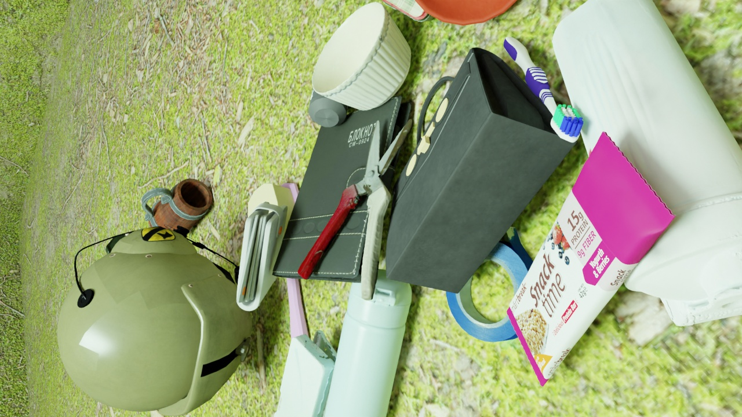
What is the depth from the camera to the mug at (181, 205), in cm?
96.4
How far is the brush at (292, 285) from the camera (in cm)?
72.9
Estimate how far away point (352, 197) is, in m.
0.515
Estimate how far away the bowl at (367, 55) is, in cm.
58.7
